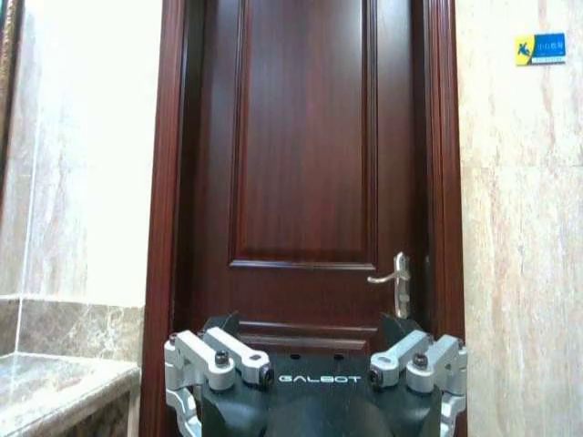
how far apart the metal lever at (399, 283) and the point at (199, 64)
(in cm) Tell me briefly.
The Euclidean distance from the metal lever at (399, 283) to the point at (199, 64) measures 80.7 cm.
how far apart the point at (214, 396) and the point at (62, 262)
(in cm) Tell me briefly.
The Euclidean distance from the point at (214, 396) to the point at (62, 262) measures 97.2 cm.
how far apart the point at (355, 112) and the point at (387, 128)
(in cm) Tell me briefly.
The Euclidean distance from the point at (355, 112) to the point at (387, 128) measures 10.5 cm.
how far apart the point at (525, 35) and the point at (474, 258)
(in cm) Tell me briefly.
The Euclidean distance from the point at (525, 35) to the point at (474, 258) measures 48.1 cm.
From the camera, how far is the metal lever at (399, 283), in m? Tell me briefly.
Seen from the camera, the metal lever at (399, 283) lies at a depth of 0.847 m.
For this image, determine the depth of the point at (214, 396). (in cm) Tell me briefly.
The range from the camera to the point at (214, 396) is 12.8 cm.
